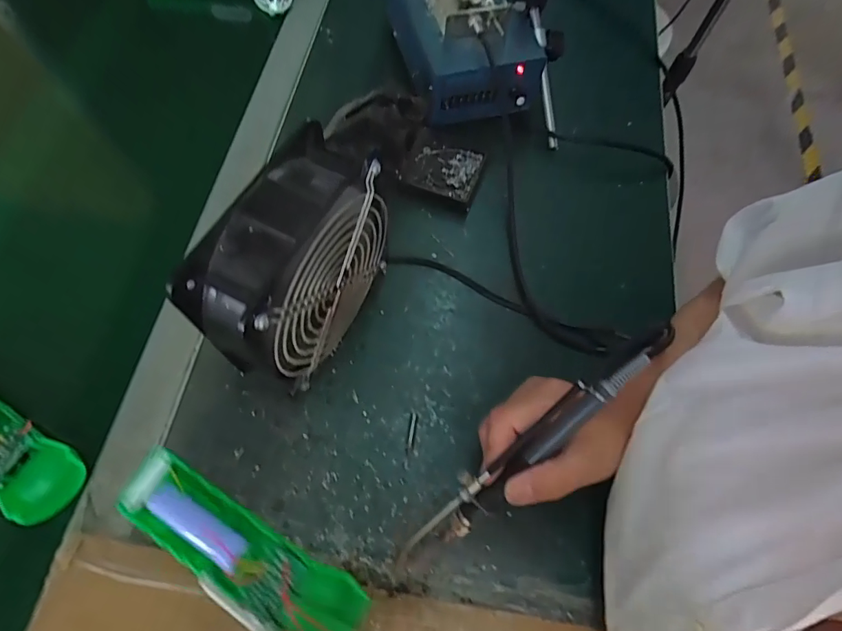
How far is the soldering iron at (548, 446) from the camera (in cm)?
29.3
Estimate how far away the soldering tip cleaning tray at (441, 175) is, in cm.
48.2
